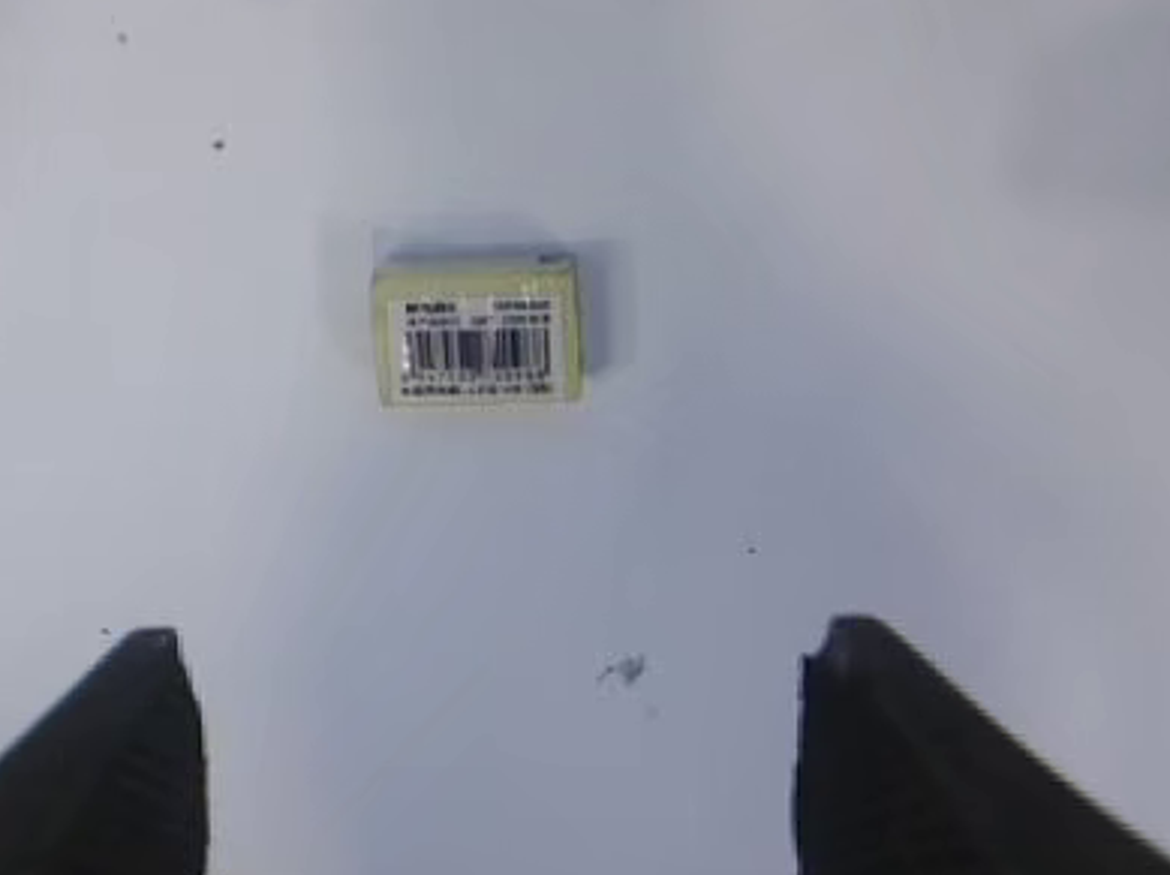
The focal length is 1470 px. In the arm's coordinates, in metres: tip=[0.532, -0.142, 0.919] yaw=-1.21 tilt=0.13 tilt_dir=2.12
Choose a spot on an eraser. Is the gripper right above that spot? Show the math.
Eraser: pixel (482, 335)
Where the gripper would land: (571, 179)
Error right in the picture ≈ -0.013 m
Error up in the picture ≈ -0.022 m
Picture right, in the arm's axes = (cos(yaw), sin(yaw)) = (cos(-1.21), sin(-1.21)) = (0.353, -0.936)
Picture up, in the arm's axes = (-sin(yaw), cos(yaw)) = (0.936, 0.353)
Move = error right × picture right + error up × picture up = -0.013 × (0.353, -0.936) + (-0.022) × (0.936, 0.353) = (-0.025, 0.004) m
New position = tip + move = (0.532, -0.142) + (-0.025, 0.004) = (0.507, -0.138) m
Distance to move = √((-0.025)² + 0.004²) = 0.025 m
Lined up (within 0.02 m)? 0.025 ≥ 0.02, so no
